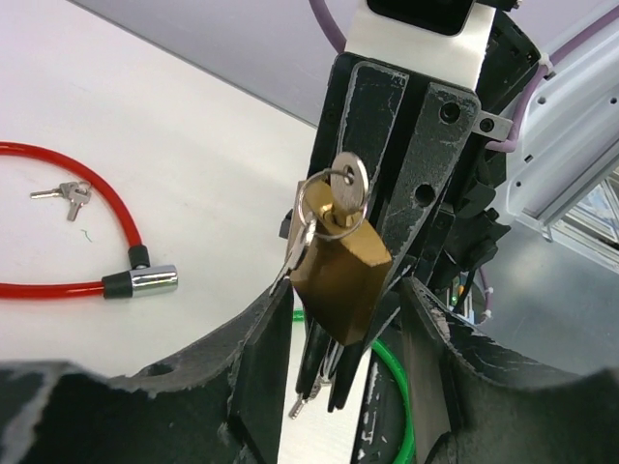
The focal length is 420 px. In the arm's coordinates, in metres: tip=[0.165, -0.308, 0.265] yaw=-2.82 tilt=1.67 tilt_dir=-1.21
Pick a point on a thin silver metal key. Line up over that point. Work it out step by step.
Thin silver metal key: pixel (305, 236)
Going straight down, the gripper lands: below the image
Offset right in the image ~ -0.024 m
Offset up in the image ~ -0.010 m (measured parallel to the ground, though from here the point appears above the landing spot)
Image right, in the arm's axes = (cos(yaw), sin(yaw)) = (cos(-2.82), sin(-2.82)) = (-0.949, -0.316)
Image up, in the arm's axes = (-sin(yaw), cos(yaw)) = (0.316, -0.949)
Move = offset right * image right + offset up * image up = -0.024 * (-0.949, -0.316) + (-0.010) * (0.316, -0.949) = (0.020, 0.017) m
Goal = tip + move = (0.165, -0.308) + (0.020, 0.017) = (0.185, -0.291) m
Distance to move = sqrt(0.020**2 + 0.017**2) = 0.026 m
Already lined up (within 0.02 m)? 0.026 >= 0.02, so no
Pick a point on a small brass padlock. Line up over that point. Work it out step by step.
Small brass padlock: pixel (338, 275)
Going straight down, the gripper lands: below the image
Offset right in the image ~ -0.012 m
Offset up in the image ~ -0.018 m (measured parallel to the ground, though from here the point appears above the landing spot)
Image right, in the arm's axes = (cos(yaw), sin(yaw)) = (cos(-2.82), sin(-2.82)) = (-0.949, -0.316)
Image up, in the arm's axes = (-sin(yaw), cos(yaw)) = (0.316, -0.949)
Move = offset right * image right + offset up * image up = -0.012 * (-0.949, -0.316) + (-0.018) * (0.316, -0.949) = (0.006, 0.021) m
Goal = tip + move = (0.165, -0.308) + (0.006, 0.021) = (0.171, -0.287) m
Distance to move = sqrt(0.006**2 + 0.021**2) = 0.022 m
Already lined up (within 0.02 m)? 0.022 >= 0.02, so no
